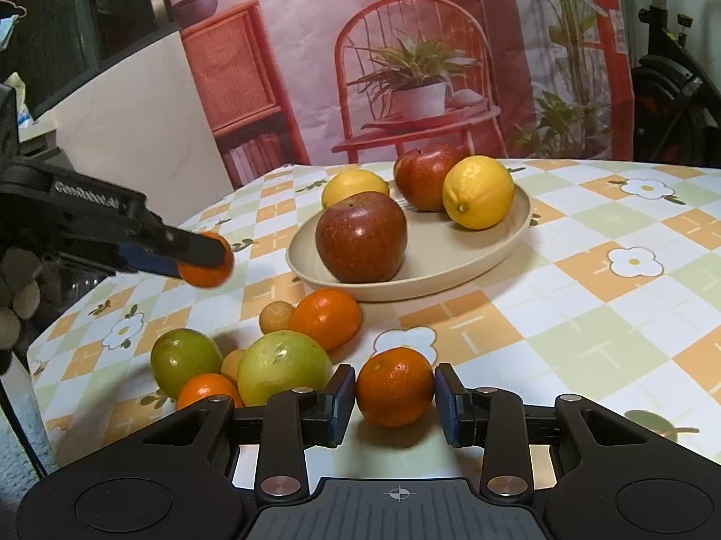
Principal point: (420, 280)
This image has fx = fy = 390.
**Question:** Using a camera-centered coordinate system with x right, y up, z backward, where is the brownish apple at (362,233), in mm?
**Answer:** (-20, 30, -232)

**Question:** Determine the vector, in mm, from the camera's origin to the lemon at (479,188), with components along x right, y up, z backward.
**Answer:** (61, 68, -266)

